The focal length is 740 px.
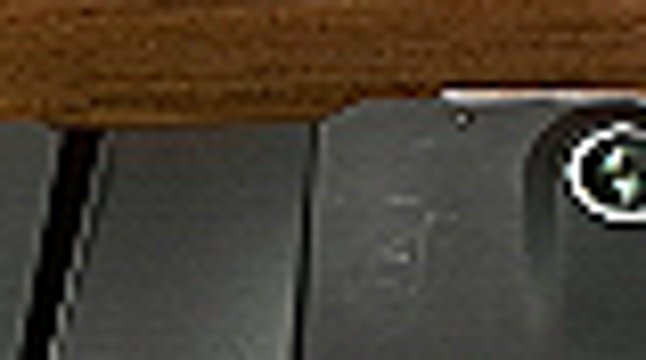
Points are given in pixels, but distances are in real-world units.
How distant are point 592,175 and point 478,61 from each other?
0.347 meters

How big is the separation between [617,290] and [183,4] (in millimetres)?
548

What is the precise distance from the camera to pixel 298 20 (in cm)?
77.2

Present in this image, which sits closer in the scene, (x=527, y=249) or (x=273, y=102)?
(x=527, y=249)

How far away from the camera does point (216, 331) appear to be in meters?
0.480

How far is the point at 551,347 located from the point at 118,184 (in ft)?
1.047

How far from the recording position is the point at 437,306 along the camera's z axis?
16.93 inches

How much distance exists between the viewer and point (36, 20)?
821 millimetres

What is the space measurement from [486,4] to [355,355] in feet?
1.451

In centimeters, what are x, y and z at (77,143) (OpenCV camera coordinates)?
(-18.4, -2.8, 53.8)

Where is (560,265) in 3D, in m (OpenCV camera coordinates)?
(0.129, 0.048, 0.428)

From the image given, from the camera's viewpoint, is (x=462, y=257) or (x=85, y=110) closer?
(x=462, y=257)

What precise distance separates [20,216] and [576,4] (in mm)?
534

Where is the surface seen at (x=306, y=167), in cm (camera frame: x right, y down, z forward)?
(-1.3, -0.8, 52.7)

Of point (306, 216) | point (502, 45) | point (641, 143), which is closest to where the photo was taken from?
point (641, 143)

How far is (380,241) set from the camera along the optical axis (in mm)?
450

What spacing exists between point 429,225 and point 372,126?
0.246 feet

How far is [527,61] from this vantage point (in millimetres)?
741

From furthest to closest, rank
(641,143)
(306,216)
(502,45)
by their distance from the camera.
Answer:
(502,45), (306,216), (641,143)

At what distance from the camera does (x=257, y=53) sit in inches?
30.44

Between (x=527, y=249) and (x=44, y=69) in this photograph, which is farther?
(x=44, y=69)

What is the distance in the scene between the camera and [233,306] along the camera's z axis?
486 millimetres

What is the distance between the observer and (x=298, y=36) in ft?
2.519
